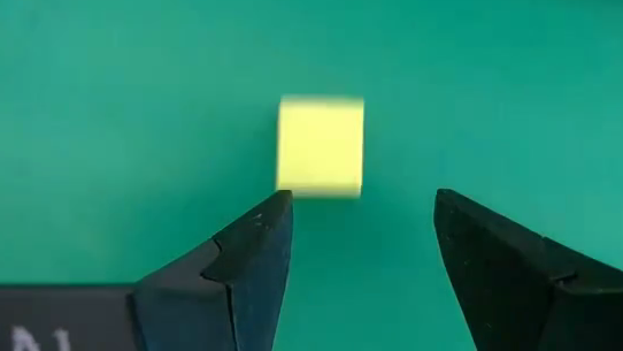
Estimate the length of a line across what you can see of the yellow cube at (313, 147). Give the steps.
Real span ~ 2.9 cm
Opposite edges: (277, 147), (363, 147)
Apparent span = 363 - 277 = 86 px
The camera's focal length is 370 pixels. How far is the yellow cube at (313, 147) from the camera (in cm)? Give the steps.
Distance from the camera = focal length * real span / apparent span = 370 * 2.9 / 86 = 12.5 cm
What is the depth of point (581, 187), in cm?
16.2
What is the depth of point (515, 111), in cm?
15.7
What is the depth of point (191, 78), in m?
0.13
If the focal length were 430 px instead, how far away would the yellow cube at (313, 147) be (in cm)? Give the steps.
Distance from the camera = focal length * real span / apparent span = 430 * 2.9 / 86 = 14.5 cm
